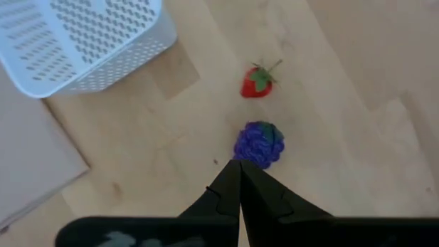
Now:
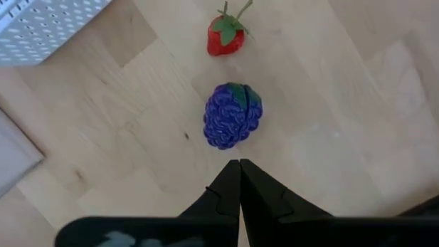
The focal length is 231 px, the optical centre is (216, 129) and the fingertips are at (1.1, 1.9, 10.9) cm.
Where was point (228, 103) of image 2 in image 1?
[257, 138]
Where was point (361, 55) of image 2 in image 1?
[366, 106]
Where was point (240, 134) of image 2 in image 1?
[264, 164]
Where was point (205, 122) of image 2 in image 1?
[236, 151]
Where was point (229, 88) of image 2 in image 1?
[259, 126]
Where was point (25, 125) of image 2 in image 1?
[79, 142]
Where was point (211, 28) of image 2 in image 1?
[247, 77]
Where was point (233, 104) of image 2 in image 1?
[261, 139]
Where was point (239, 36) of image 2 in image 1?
[268, 85]
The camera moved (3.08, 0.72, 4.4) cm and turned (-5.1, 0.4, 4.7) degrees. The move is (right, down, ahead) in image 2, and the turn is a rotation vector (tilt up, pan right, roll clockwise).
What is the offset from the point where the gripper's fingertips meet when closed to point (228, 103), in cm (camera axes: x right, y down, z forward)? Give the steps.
Match in image 1: (257, 138)
Lens distortion: small
With the camera's turn undone = (257, 138) rotated by (5.1, -0.4, -4.7) degrees = (255, 114)
Disparity in x = 255 − 228 = 27 px
Pixels from centre = 255 − 216 = 39 px
Depth = (focal length × move right − pixels from centre × move ahead) / disparity = (231 × 3.08 − 39 × 4.4) / 27 = (711.48 − 171.6) / 27 = 539.88 / 27 = 20.0 cm
Right of the camera = (x − centre x) × depth / focal length = (228 − 216) × 20.0 / 231 = 1.0 cm
Down from the camera = (y − centre y) × depth / focal length = (103 − 129) × 20.0 / 231 = -2.3 cm
Offset = (right, down, depth) − fingertips = (1.0, -2.3, 20.0) − (1.1, 1.9, 10.9) = (-0.1, -4.2, 9.1) cm
Between the fingers? no
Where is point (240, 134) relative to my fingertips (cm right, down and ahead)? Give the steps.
Match in image 1: (264, 164)
Lens distortion: small
With the camera's turn undone = (264, 164) rotated by (5.1, -0.4, -4.7) degrees = (264, 139)
Disparity in x = 264 − 240 = 24 px
Pixels from centre = 264 − 216 = 48 px
Depth = (focal length × move right − pixels from centre × move ahead) / disparity = (231 × 3.08 − 48 × 4.4) / 24 = (711.48 − 211.2) / 24 = 500.28 / 24 = 20.8 cm
Right of the camera = (x − centre x) × depth / focal length = (240 − 216) × 20.8 / 231 = 2.2 cm
Down from the camera = (y − centre y) × depth / focal length = (134 − 129) × 20.8 / 231 = 0.5 cm
Offset = (right, down, depth) − fingertips = (2.2, 0.5, 20.8) − (1.1, 1.9, 10.9) = (1.1, -1.4, 9.9) cm
Between the fingers? no
